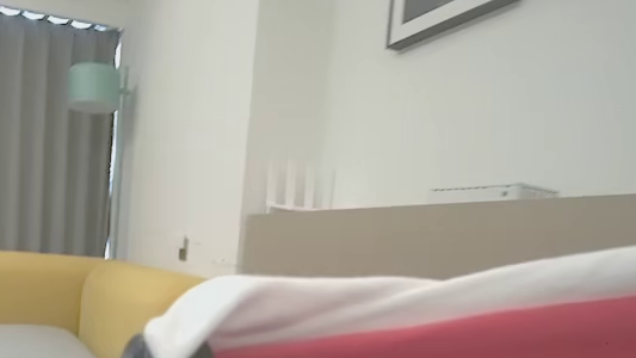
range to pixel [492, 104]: 4.9 feet
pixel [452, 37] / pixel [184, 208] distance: 3.9 feet
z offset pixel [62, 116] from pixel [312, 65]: 4.7 feet
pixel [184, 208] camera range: 7.7 feet
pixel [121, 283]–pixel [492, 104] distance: 4.1 feet
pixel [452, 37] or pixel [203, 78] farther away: pixel [203, 78]
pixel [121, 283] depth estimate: 6.4 feet
